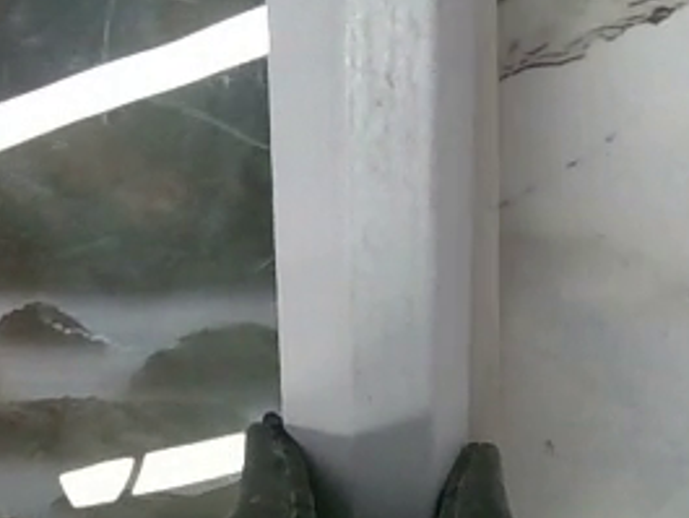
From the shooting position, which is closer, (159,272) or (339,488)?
(339,488)

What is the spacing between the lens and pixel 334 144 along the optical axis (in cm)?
11.6

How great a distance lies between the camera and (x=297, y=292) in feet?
0.41

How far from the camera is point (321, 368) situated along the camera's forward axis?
126mm

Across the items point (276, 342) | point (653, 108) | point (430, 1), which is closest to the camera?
point (430, 1)

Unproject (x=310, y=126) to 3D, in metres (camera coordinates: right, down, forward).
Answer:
(-0.004, -0.015, 0.118)

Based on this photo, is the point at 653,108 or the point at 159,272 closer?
the point at 653,108

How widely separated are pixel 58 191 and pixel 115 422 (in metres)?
0.04

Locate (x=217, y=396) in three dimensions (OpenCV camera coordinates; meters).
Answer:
(-0.020, 0.022, 0.160)

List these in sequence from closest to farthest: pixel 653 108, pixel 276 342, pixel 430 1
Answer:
pixel 430 1 → pixel 653 108 → pixel 276 342

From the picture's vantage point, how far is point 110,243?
6.24 inches

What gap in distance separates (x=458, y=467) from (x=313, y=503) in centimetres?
2.3

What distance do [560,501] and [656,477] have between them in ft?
0.05

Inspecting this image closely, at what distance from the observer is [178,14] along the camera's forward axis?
0.482 feet

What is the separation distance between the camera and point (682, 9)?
0.13 metres

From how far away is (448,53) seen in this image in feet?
0.38

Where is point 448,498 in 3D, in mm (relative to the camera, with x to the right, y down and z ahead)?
(12, 28, 117)

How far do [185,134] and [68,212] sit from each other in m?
0.02

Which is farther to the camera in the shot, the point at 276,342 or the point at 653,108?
the point at 276,342

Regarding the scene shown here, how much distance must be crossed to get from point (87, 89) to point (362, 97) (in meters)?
0.06

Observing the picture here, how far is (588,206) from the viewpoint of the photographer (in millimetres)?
140

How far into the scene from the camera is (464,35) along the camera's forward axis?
4.76 inches

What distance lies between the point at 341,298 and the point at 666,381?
0.175 feet
